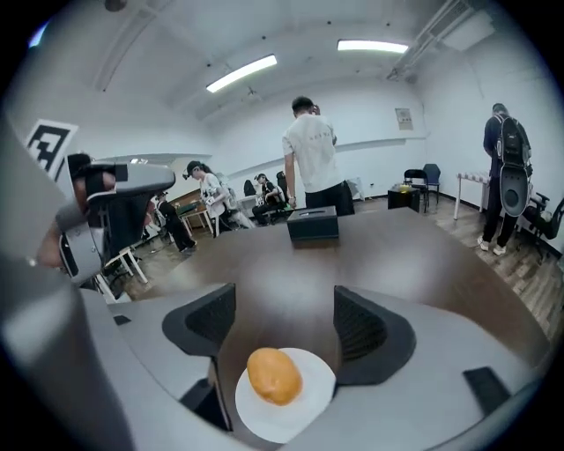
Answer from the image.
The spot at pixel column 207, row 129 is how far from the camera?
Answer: Roughly 136.2 inches.
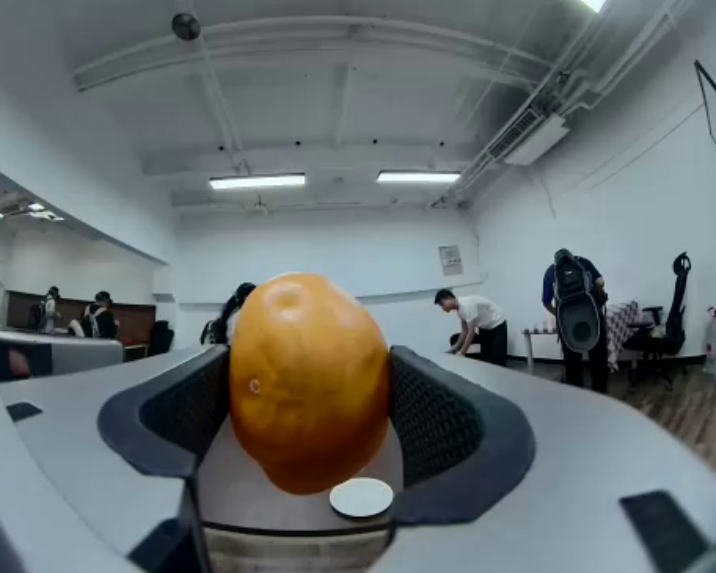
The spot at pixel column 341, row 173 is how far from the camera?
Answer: Roughly 152.2 inches.
